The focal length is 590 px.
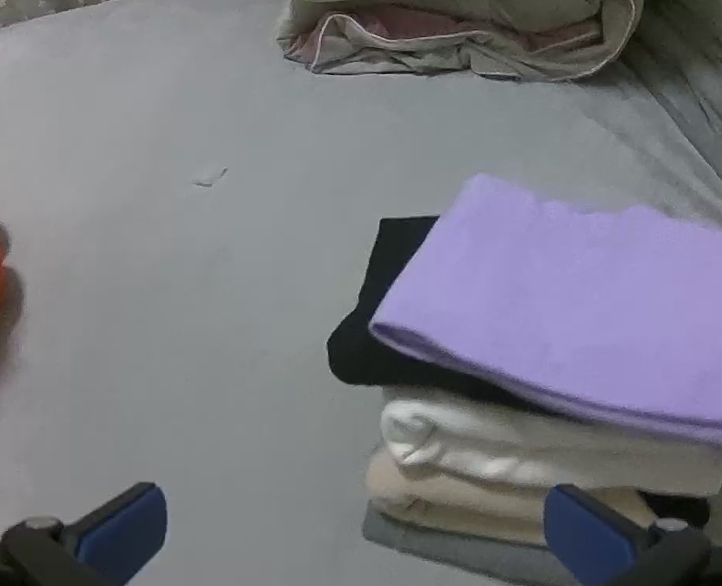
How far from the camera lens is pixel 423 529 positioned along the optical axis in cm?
30.1

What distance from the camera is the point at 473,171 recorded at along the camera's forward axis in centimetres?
55.5

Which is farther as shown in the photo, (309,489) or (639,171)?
(639,171)

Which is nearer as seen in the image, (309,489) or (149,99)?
(309,489)

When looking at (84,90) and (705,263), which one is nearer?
(705,263)

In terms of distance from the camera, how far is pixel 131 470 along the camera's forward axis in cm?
34.3

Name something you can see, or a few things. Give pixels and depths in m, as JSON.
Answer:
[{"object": "purple garment", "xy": [603, 314], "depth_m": 0.230}, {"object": "rolled duvet", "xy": [454, 1], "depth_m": 0.663}, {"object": "grey bed", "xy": [172, 267], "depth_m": 0.469}]

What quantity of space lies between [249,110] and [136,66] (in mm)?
253

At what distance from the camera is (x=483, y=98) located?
66.1 centimetres

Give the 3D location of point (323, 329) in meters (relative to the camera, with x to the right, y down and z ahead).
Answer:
(-0.027, 0.026, 0.423)

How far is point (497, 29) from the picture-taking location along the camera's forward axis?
0.683 metres

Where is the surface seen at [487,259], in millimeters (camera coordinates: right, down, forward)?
(57, -16, 260)

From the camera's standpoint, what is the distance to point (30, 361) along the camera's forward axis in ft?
1.320

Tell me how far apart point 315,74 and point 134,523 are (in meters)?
0.681

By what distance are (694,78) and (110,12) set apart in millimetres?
991

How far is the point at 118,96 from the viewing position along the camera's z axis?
0.694 meters

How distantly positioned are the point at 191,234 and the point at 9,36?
87.1 centimetres

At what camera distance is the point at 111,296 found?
0.448m
